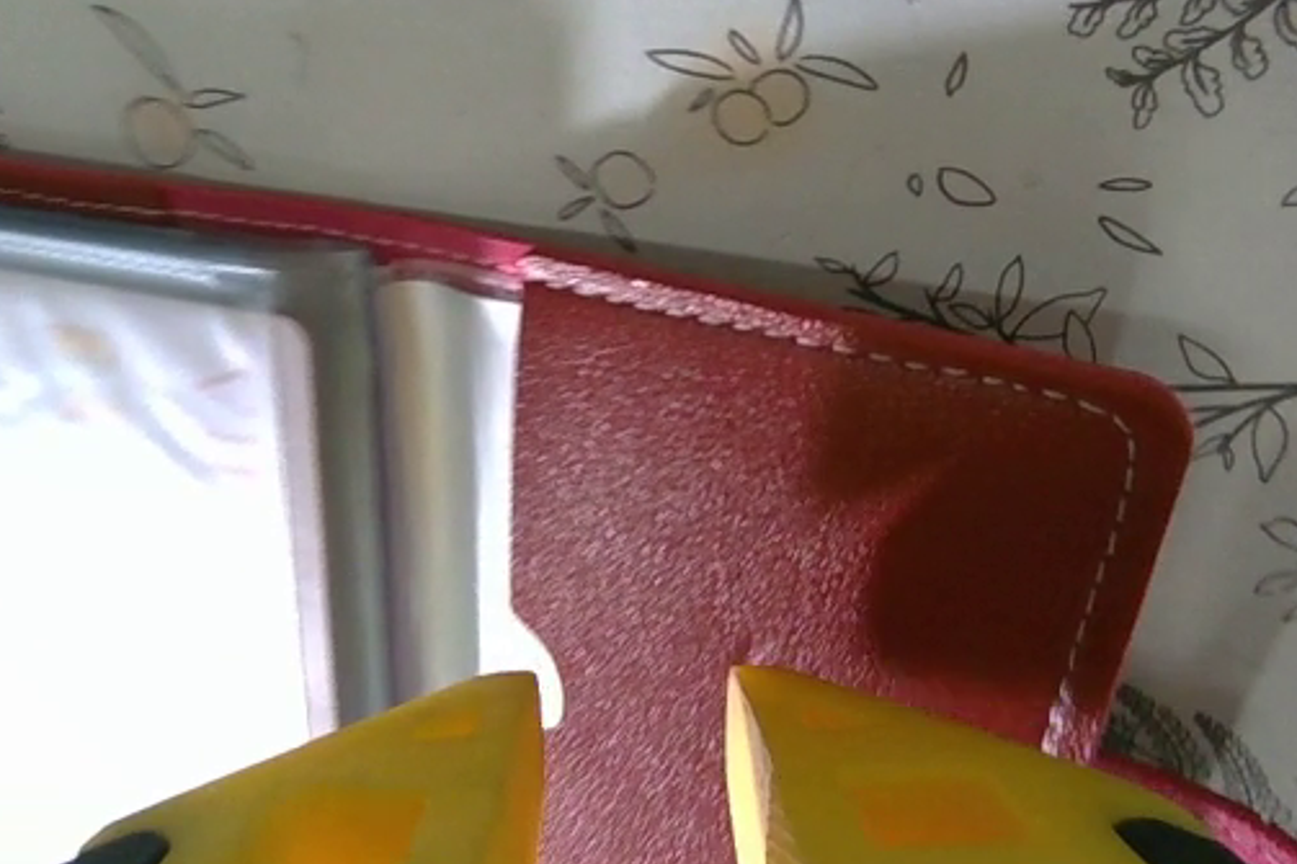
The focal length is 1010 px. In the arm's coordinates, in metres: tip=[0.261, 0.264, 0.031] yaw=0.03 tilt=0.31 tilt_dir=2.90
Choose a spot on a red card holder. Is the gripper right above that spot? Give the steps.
Red card holder: pixel (893, 509)
Spot straight below the gripper: (670, 636)
Offset right in the image ≈ 0.022 m
Offset up in the image ≈ 0.018 m
Image right, in the arm's axes = (cos(yaw), sin(yaw)) = (cos(0.03), sin(0.03)) = (1.000, 0.030)
Image up, in the arm's axes = (-sin(yaw), cos(yaw)) = (-0.030, 1.000)
Move = offset right × image right + offset up × image up = 0.022 × (1.000, 0.030) + 0.018 × (-0.030, 1.000) = (0.021, 0.019) m
Goal = tip + move = (0.261, 0.264) + (0.021, 0.019) = (0.282, 0.283) m
Distance to move = √(0.021² + 0.019²) = 0.028 m
Lined up (within 0.02 m)? 0.028 ≥ 0.02, so no
